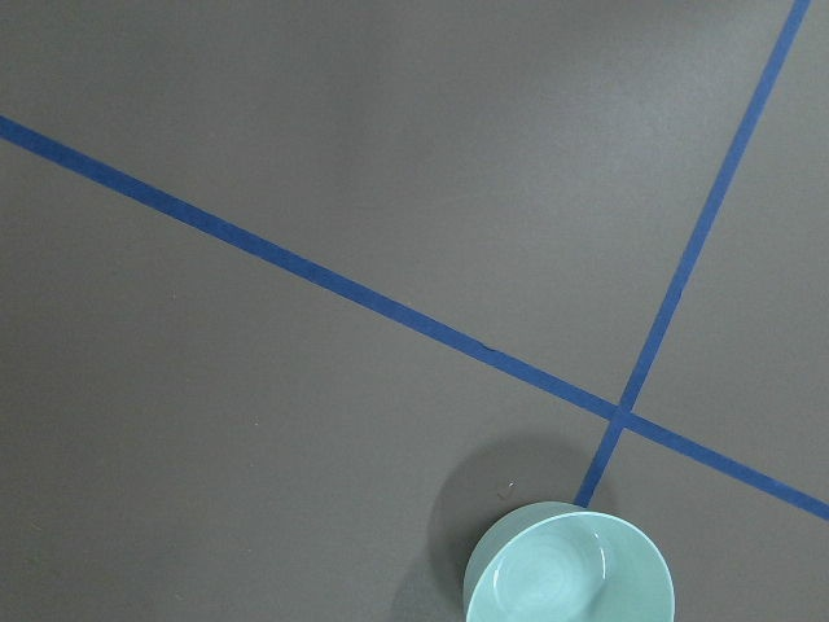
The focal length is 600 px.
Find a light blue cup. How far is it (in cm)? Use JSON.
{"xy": [562, 563], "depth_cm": 36.1}
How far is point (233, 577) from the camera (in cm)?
33.3
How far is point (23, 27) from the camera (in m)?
0.295
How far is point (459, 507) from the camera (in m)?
0.352
